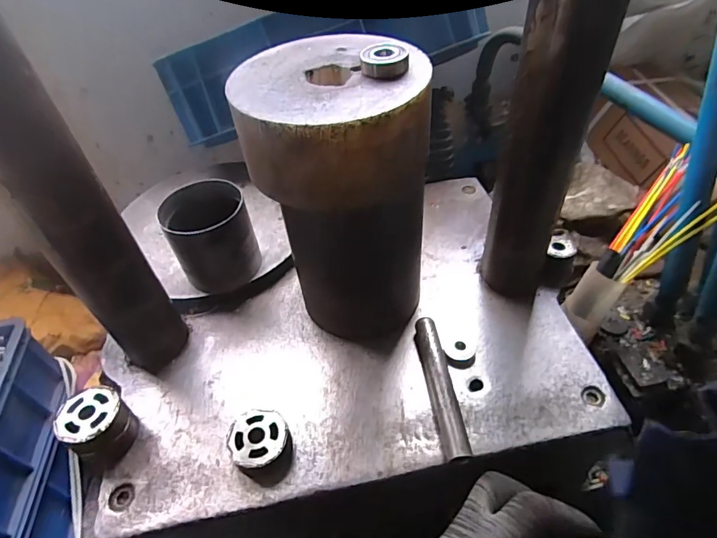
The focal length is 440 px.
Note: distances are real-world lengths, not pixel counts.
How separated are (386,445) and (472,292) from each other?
198 mm

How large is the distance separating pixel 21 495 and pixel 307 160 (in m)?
0.721

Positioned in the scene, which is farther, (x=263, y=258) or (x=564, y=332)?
(x=263, y=258)

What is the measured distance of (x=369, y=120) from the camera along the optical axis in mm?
276

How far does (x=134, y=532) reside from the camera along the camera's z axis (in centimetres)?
35.4

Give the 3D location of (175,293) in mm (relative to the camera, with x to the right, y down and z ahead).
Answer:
(-205, 27, 498)

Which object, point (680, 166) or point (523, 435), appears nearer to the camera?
point (523, 435)

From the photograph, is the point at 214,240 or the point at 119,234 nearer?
the point at 119,234

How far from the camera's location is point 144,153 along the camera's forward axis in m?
0.923

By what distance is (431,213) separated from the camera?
1.918 feet

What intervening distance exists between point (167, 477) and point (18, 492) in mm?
462

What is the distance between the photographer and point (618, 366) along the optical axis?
51.7 centimetres

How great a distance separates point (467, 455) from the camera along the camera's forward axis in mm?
362

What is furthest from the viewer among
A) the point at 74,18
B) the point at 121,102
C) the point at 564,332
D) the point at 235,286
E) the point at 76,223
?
the point at 121,102

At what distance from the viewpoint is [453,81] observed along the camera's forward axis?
75.8 centimetres

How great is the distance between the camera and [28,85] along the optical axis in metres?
0.277

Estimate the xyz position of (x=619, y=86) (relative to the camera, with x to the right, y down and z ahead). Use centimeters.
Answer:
(31.1, -21.7, 53.0)

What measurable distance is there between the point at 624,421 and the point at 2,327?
873 mm

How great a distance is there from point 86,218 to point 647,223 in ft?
1.787

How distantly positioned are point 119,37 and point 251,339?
0.654 metres

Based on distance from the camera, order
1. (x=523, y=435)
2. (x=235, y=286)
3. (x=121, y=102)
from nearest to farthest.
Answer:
(x=523, y=435), (x=235, y=286), (x=121, y=102)

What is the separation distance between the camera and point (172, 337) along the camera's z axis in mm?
461

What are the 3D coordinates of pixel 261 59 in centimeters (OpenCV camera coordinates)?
(-7.5, -16.1, 34.3)
